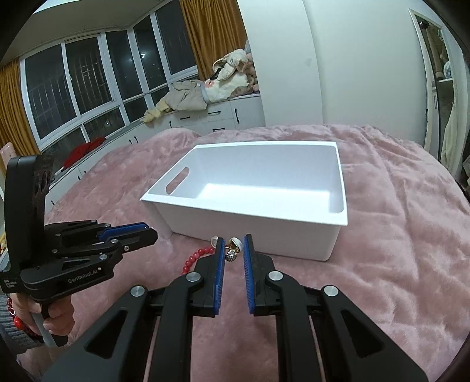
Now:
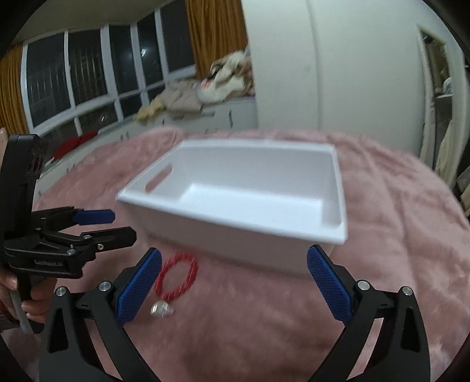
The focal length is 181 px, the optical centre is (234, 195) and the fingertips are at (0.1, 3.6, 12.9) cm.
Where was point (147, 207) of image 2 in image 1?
[170, 206]
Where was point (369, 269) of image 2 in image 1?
[373, 253]
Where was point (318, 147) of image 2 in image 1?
[323, 141]
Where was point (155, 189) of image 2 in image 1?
[175, 190]
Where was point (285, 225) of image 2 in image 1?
[295, 214]
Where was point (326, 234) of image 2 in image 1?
[331, 220]
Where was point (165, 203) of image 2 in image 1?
[186, 202]
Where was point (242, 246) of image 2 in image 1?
[259, 235]
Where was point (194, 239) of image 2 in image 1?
[215, 233]
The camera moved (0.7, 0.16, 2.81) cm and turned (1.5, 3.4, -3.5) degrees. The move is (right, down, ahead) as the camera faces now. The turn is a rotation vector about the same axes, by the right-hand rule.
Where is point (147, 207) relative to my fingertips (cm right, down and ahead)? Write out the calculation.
Match in image 1: (170, 206)
Lens distortion: too large to triangulate
Depth ≈ 22.4 cm
Right of the camera ≈ -11.9 cm
Down from the camera ≈ 1.7 cm
From the fingertips = (right, down, depth) − fingertips = (-11.9, 1.7, 22.4) − (0.1, 3.6, 12.9) = (-12.0, -1.9, 9.5) cm
Between the fingers? no
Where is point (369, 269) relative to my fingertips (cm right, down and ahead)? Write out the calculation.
Match in image 1: (373, 253)
Lens distortion: too large to triangulate
Depth ≈ 16.6 cm
Right of the camera ≈ 16.9 cm
Down from the camera ≈ 9.3 cm
From the fingertips = (right, down, depth) − fingertips = (16.9, 9.3, 16.6) − (0.1, 3.6, 12.9) = (16.8, 5.7, 3.7) cm
Between the fingers? no
